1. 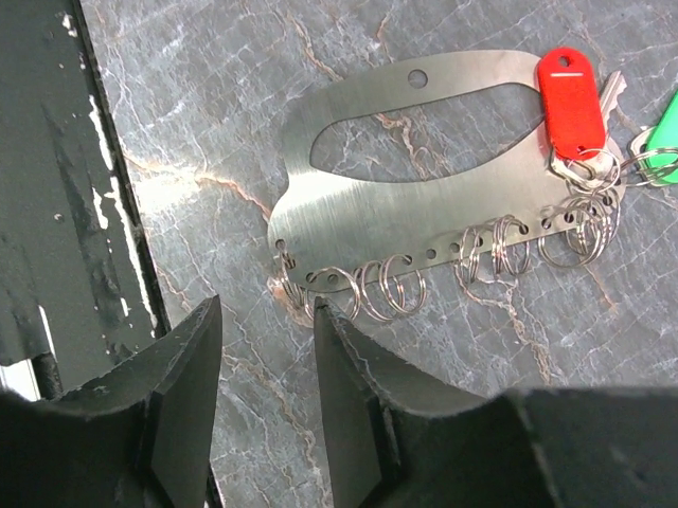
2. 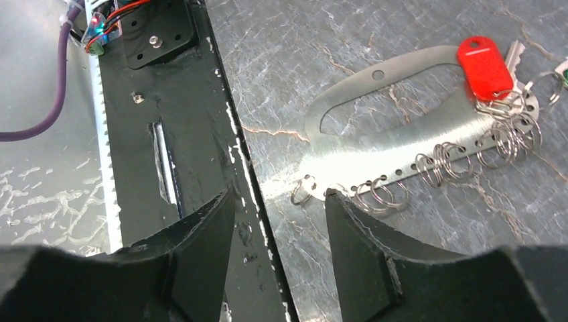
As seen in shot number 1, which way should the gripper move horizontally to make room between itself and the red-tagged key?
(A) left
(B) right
(A)
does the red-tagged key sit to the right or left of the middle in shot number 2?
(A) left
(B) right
(B)
